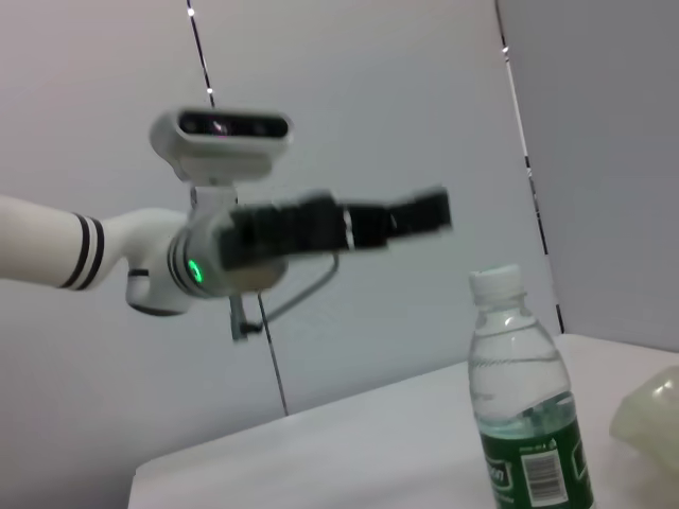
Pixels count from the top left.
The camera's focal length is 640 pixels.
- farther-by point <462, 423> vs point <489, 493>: 0.161 meters
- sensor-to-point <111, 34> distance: 0.771 meters
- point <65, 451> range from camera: 0.777 meters
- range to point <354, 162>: 0.847 meters
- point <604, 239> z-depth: 0.794 meters
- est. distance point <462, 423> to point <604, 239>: 0.307 meters
